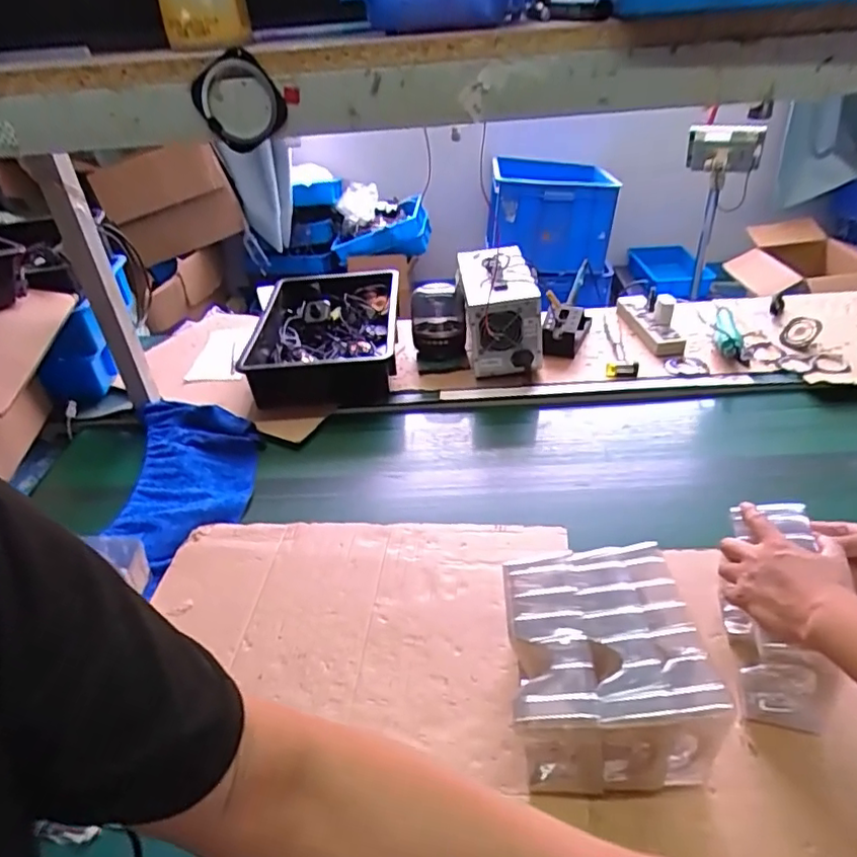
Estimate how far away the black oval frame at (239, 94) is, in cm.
42.3
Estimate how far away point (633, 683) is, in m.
0.511
